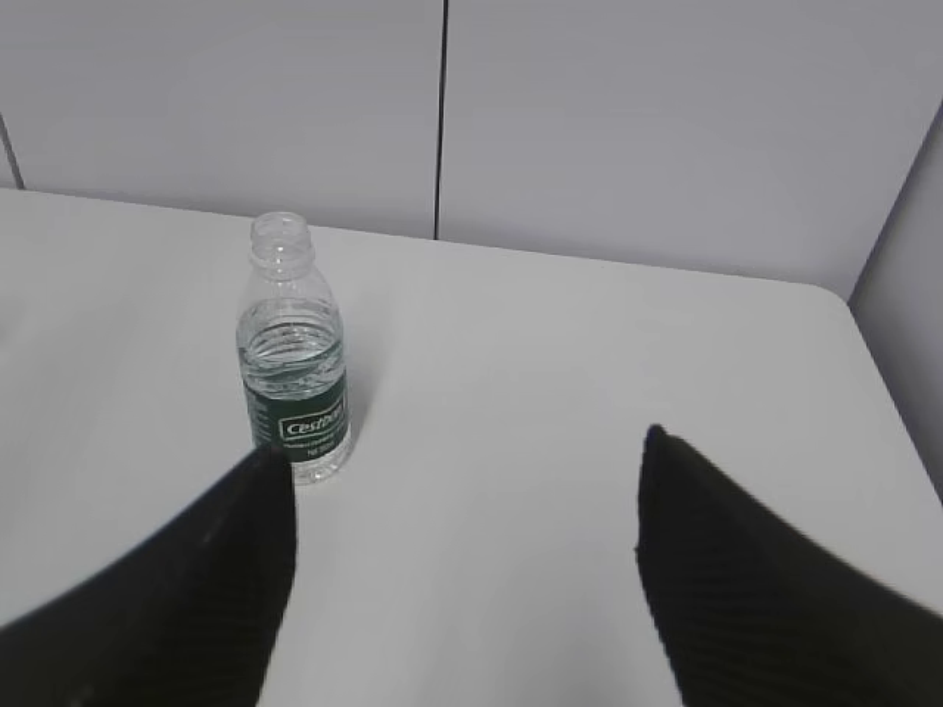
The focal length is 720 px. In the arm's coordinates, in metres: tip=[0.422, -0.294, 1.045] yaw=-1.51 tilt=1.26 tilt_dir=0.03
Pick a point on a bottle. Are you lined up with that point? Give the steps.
Bottle: pixel (296, 361)
Going straight down, the gripper lands: below the picture
Gap right in the picture ≈ -0.075 m
Gap up in the picture ≈ 0.214 m
Picture right, in the arm's axes = (cos(yaw), sin(yaw)) = (cos(-1.51), sin(-1.51)) = (0.061, -0.998)
Picture up, in the arm's axes = (-sin(yaw), cos(yaw)) = (0.998, 0.061)
Move = gap right × picture right + gap up × picture up = -0.075 × (0.061, -0.998) + 0.214 × (0.998, 0.061) = (0.209, 0.088) m
Goal = tip + move = (0.422, -0.294) + (0.209, 0.088) = (0.631, -0.206) m
Distance to move = √(0.209² + 0.088²) = 0.227 m
Lined up (within 0.02 m)? 0.227 ≥ 0.02, so no
